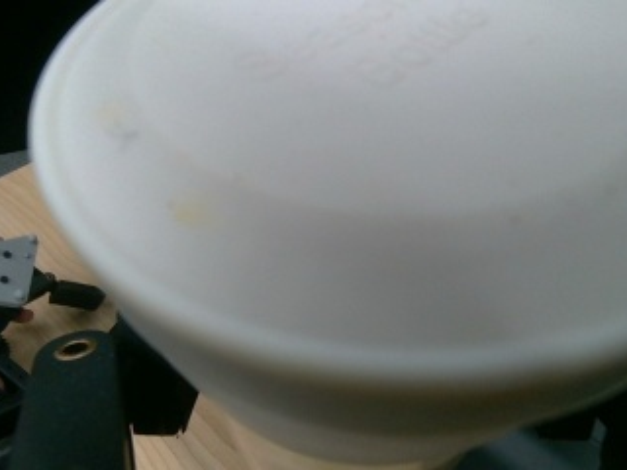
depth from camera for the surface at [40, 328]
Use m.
About 0.344 m.

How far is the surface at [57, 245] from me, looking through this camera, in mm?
About 390 mm.

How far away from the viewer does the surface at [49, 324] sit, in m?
About 0.346 m.

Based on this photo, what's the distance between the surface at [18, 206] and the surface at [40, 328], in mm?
About 151 mm.

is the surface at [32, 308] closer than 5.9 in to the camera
No.

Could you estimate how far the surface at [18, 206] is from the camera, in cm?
About 42.4 cm.

